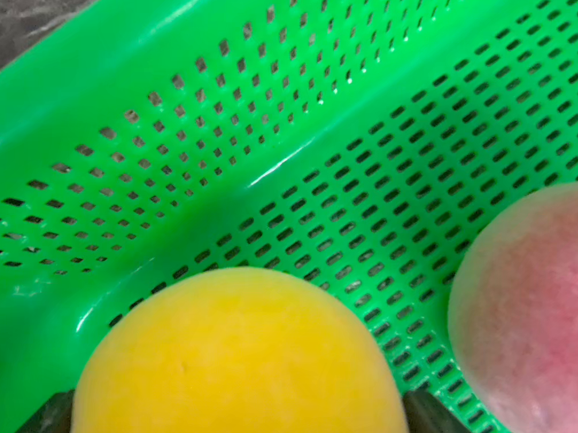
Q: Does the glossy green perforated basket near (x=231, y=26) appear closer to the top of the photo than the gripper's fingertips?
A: yes
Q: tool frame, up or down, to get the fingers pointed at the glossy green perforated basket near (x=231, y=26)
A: up
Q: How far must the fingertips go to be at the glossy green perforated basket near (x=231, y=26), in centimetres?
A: 8.8
